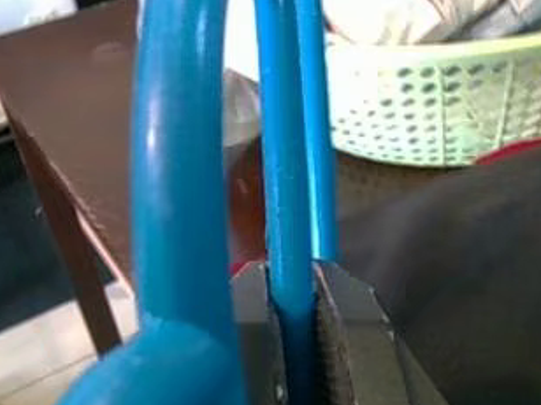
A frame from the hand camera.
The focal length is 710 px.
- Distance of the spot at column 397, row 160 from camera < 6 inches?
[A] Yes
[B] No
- [B]
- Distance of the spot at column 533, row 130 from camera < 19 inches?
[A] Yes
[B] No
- [A]
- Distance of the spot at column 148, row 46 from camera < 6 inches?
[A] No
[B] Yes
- [B]
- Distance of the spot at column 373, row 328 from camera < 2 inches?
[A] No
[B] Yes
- [A]
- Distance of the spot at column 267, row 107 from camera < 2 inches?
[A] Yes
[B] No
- [B]
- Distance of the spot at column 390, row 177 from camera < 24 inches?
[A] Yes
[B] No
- [A]
